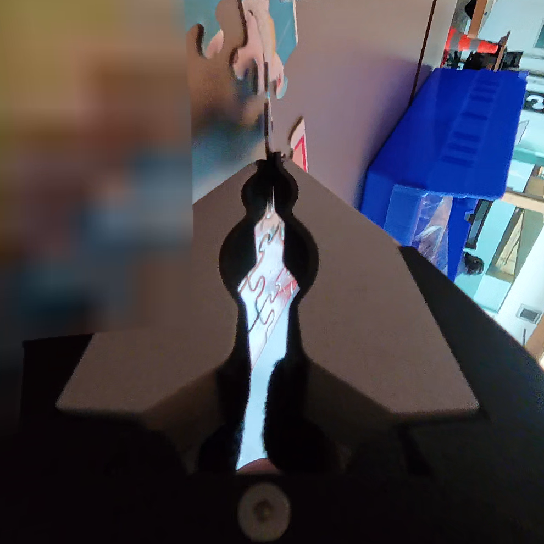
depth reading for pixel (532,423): 67 mm
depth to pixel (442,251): 461 mm
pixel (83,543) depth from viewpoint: 52 mm
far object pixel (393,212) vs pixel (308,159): pixel (393,212)
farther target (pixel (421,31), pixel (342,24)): pixel (421,31)
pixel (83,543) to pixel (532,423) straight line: 59 mm
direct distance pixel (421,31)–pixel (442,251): 217 mm
